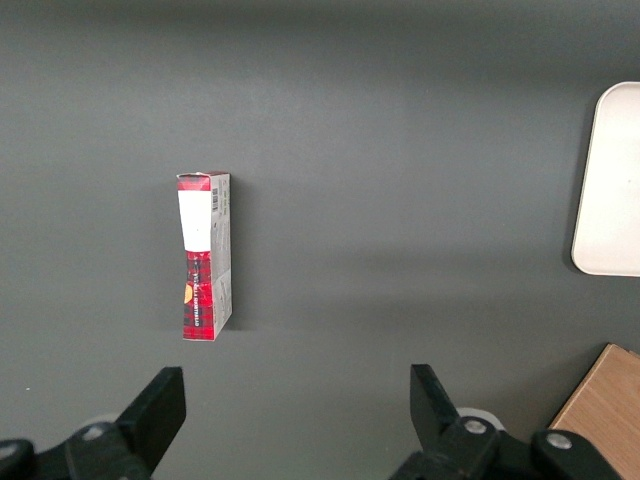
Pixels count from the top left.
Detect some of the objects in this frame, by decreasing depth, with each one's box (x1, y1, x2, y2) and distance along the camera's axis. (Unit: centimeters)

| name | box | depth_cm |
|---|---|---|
| white tray | [572, 82, 640, 276] | 55.1 |
| brown wooden block | [550, 344, 640, 480] | 54.8 |
| red and white box | [177, 171, 232, 341] | 43.9 |

